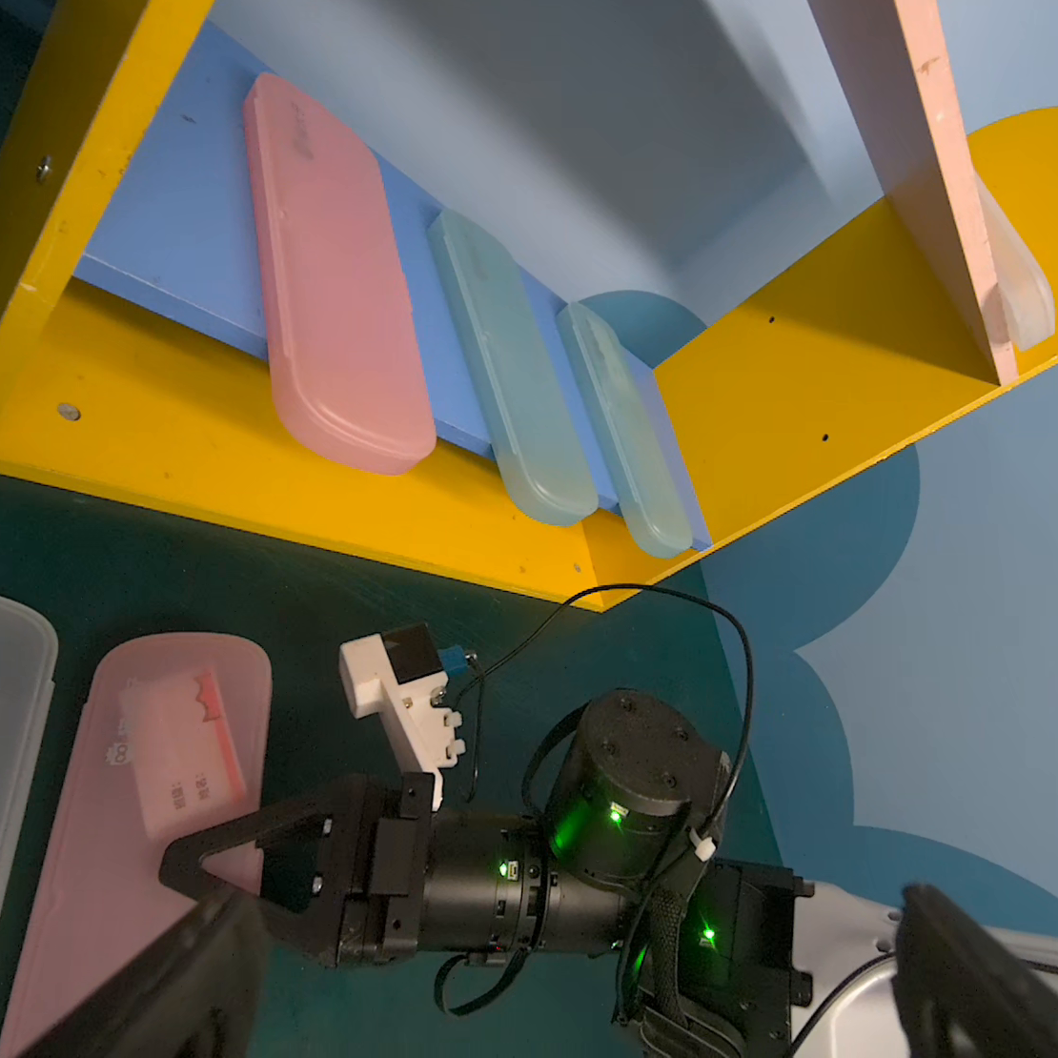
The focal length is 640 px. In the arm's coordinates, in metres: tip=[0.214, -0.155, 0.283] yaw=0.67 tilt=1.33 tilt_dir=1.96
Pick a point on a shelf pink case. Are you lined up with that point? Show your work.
Shelf pink case: at (347, 376)
Going straight down, the gripper lands at: (6, 1048)
Offset right in the picture ≈ -0.023 m (measured parallel to the ground, though from here the point appears right of the landing spot)
Offset up in the picture ≈ 0.207 m
Picture right, in the arm's axes = (cos(yaw), sin(yaw)) = (cos(0.67), sin(0.67)) = (0.784, 0.621)
Picture up, in the arm's axes = (-sin(yaw), cos(yaw)) = (-0.621, 0.784)
Move = offset right × picture right + offset up × picture up = -0.023 × (0.784, 0.621) + 0.207 × (-0.621, 0.784) = (-0.147, 0.148) m
New position = tip + move = (0.214, -0.155) + (-0.147, 0.148) = (0.067, -0.007) m
Distance to move = √((-0.147)² + 0.148²) = 0.209 m
Lined up (within 0.02 m)? 0.209 ≥ 0.02, so no
